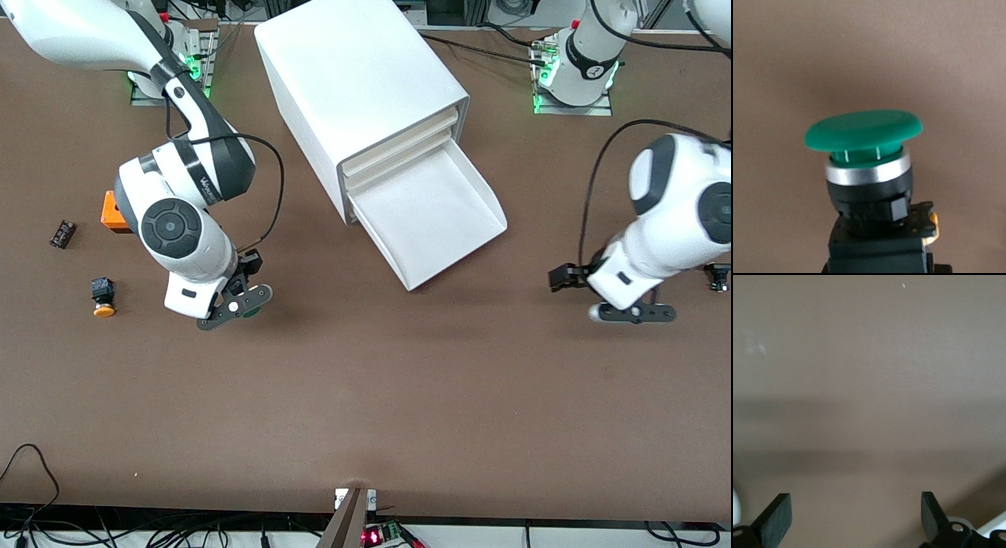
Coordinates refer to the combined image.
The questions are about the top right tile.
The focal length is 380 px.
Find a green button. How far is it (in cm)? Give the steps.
Position in the image: (864, 136)
Edge pixels: (805, 143), (917, 134)
Apparent size = √((917 − 805)² + (143 − 134)²) = 112 px
Actual size ≈ 3.7 cm
Depth = focal length × actual size / apparent size = 380 × 3.7 / 112 = 12.6 cm
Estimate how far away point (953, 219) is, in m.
0.307
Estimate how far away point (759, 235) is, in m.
0.311
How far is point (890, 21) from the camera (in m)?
0.267
